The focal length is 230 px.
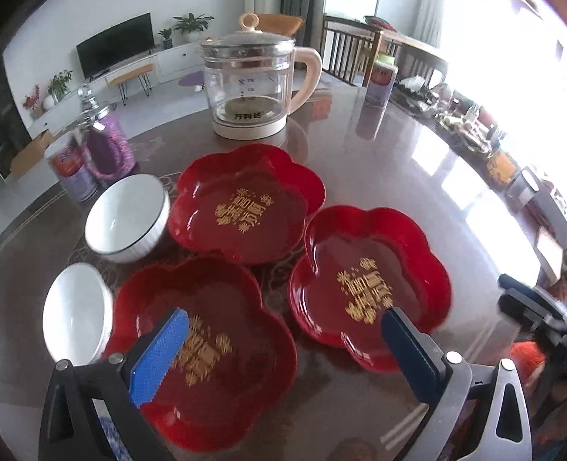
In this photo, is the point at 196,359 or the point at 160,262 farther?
the point at 160,262

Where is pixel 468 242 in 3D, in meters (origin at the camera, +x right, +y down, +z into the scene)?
(0.303, 0.015, 0.283)

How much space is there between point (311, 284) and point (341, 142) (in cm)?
28.3

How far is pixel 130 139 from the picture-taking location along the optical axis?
0.39 m

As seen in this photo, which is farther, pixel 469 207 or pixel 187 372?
pixel 469 207

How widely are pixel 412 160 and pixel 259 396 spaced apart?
17.95 inches

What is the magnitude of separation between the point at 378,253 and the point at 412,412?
7.69 inches

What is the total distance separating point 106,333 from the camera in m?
0.14

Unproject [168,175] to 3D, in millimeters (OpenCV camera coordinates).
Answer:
(-183, -89, 322)

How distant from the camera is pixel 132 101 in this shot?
1.69m

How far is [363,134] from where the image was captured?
16.31 inches

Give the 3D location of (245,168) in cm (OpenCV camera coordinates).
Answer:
(-5.3, -8.7, 30.5)

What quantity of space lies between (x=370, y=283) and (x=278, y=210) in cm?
14.0

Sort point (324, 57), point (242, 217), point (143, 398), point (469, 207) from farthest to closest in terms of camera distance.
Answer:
point (324, 57) → point (469, 207) → point (242, 217) → point (143, 398)

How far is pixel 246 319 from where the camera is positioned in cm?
20.3

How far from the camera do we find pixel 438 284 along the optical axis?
0.688 ft

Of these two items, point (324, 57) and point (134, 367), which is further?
point (324, 57)

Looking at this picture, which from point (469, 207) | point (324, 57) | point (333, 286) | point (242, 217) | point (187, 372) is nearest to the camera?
point (187, 372)

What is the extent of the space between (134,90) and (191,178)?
2561 mm

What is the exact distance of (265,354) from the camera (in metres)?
0.19

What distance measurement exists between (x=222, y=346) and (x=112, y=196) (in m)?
0.23

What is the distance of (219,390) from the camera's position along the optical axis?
0.17 metres

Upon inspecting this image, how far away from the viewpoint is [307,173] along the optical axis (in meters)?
0.28
